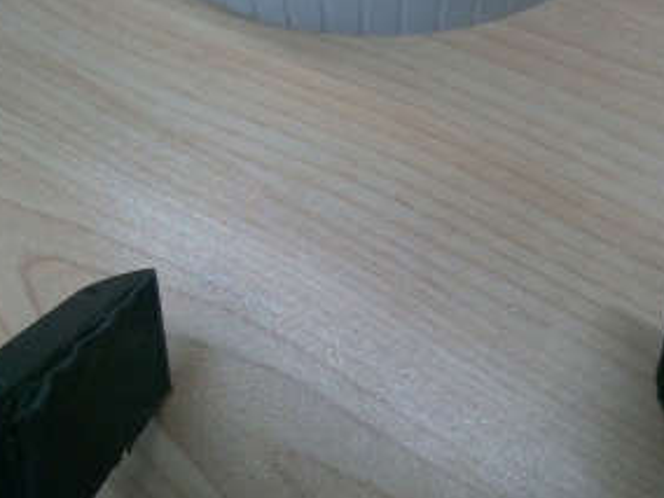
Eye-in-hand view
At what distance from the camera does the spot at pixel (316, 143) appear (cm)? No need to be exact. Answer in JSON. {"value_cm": 12}
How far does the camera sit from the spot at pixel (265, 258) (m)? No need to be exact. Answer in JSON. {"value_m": 0.11}
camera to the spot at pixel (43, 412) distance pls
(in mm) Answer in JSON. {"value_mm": 58}
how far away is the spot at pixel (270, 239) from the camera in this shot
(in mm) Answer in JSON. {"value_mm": 109}
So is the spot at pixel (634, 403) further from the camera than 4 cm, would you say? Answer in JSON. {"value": true}
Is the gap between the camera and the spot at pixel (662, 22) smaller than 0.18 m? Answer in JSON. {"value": true}
